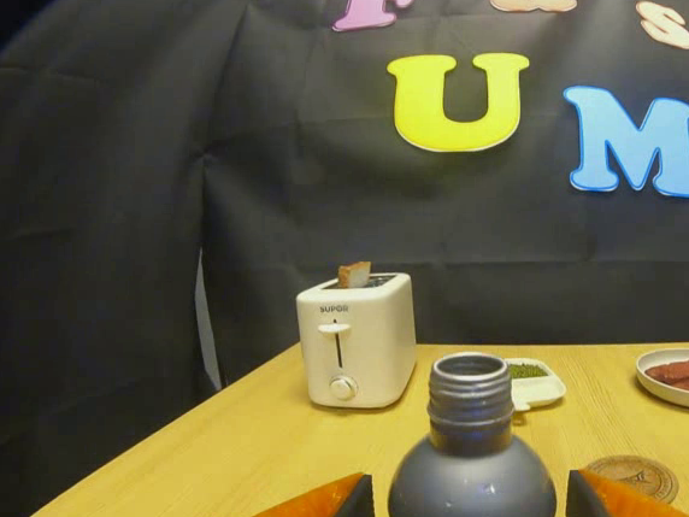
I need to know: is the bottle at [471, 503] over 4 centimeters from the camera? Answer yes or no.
Yes.
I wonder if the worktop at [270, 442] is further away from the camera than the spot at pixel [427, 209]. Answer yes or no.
No.
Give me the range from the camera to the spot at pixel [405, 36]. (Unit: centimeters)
84.2 centimeters.
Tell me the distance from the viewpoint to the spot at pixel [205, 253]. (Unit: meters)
0.945 meters.
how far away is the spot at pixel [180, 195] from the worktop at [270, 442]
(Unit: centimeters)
68.6 centimeters.
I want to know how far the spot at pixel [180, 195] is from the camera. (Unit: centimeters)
86.8 centimeters.
